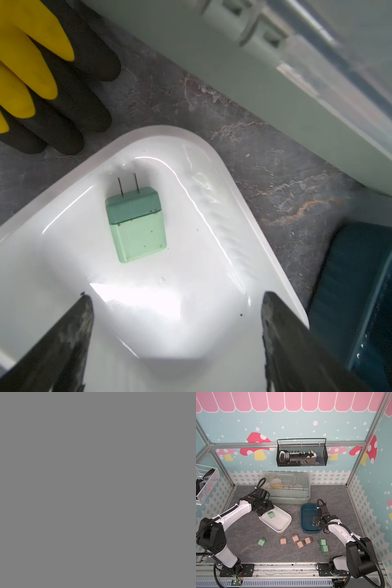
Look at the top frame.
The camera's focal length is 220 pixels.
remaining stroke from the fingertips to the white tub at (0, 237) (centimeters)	2.2
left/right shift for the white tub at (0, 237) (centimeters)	8.2 left
